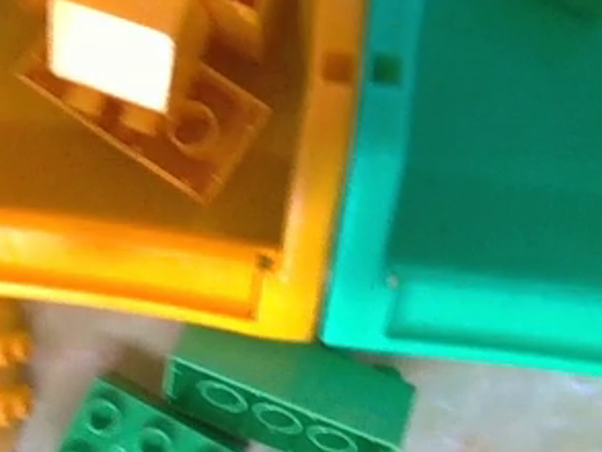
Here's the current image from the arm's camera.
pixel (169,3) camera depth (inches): 7
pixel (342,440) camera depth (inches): 9
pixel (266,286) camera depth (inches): 8
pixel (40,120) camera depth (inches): 9
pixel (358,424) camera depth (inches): 8
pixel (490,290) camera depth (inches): 8
